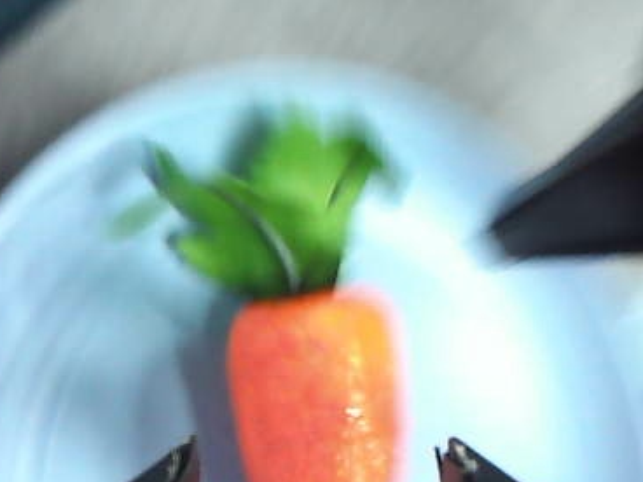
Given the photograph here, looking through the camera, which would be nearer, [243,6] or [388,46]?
[243,6]

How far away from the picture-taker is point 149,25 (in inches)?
11.29

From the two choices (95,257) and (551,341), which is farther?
(551,341)

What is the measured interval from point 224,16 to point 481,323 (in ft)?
0.48

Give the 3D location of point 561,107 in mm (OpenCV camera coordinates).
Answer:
(105, -58, 355)

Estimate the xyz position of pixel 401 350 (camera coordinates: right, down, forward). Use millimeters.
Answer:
(27, 37, 264)

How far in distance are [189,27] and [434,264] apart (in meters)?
0.12

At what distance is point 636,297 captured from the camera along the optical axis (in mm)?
332

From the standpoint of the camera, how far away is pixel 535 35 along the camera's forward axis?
0.36m

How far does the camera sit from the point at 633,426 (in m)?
0.30

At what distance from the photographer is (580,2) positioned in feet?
1.25

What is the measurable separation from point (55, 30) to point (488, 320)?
178 mm

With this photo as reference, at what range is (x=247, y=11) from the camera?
1.004 ft

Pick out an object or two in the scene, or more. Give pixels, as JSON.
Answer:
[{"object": "carrot", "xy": [313, 393]}, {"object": "plate", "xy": [13, 358]}]

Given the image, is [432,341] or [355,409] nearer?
[355,409]

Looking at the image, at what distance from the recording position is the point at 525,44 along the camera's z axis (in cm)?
35.8

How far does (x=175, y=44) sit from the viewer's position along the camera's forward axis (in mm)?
288
